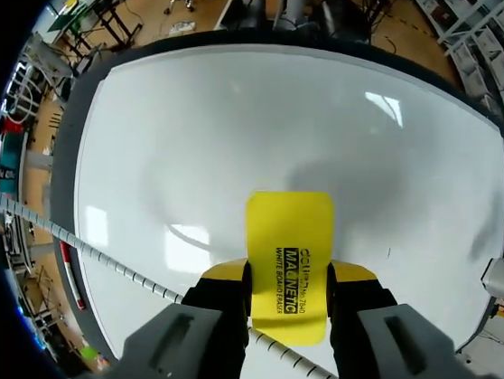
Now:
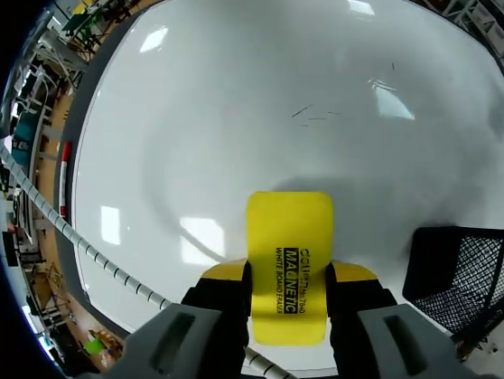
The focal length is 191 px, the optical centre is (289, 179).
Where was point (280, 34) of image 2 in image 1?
hidden
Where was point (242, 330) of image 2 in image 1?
on the gripper
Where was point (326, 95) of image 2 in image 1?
hidden
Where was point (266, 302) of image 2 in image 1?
moved
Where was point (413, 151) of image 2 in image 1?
hidden
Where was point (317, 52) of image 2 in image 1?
hidden
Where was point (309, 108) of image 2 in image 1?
hidden
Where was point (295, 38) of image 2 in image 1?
hidden
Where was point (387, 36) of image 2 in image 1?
[399, 200]
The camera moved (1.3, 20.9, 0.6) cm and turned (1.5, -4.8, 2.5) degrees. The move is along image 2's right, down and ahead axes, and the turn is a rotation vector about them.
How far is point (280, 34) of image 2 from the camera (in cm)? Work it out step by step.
Same point in image 1: hidden, so can't triangulate
Depth ≈ 16.9 cm
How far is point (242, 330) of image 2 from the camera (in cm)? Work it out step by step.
Same point in image 1: it moves with the camera, so can't triangulate
Depth ≈ 5.6 cm
